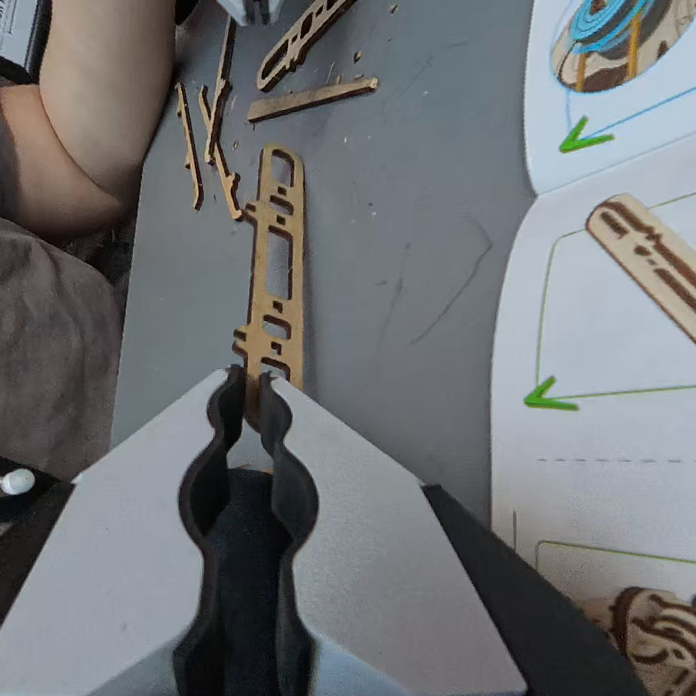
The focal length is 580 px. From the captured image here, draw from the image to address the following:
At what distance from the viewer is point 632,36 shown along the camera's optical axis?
0.420 ft

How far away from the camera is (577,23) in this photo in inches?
5.47

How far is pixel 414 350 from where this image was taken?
0.518 ft

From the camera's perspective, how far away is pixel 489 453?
0.430ft

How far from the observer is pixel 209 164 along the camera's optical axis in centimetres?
31.2

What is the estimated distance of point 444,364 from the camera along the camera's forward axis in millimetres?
148

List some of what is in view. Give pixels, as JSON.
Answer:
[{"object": "flat slotted wooden strip", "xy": [276, 271]}]

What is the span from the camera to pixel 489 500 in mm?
127

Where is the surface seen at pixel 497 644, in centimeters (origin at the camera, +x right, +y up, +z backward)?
(1.7, -3.7, -6.9)

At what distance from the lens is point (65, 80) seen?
0.37m
